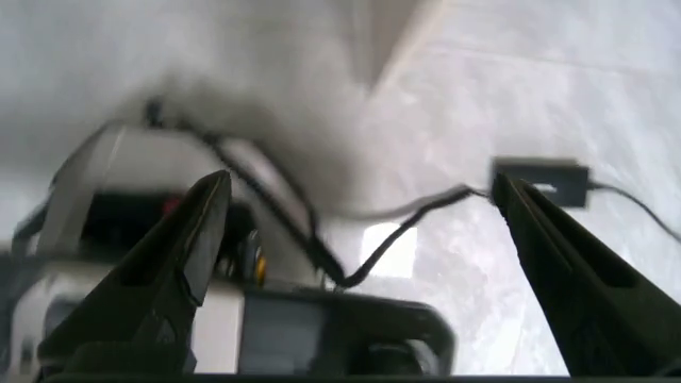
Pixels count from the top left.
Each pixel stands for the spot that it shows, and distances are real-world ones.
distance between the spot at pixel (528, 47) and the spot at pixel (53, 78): 42 inches
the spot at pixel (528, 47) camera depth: 31 inches
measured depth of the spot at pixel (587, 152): 32 inches
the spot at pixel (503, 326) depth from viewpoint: 34 inches
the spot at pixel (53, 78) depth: 31 inches
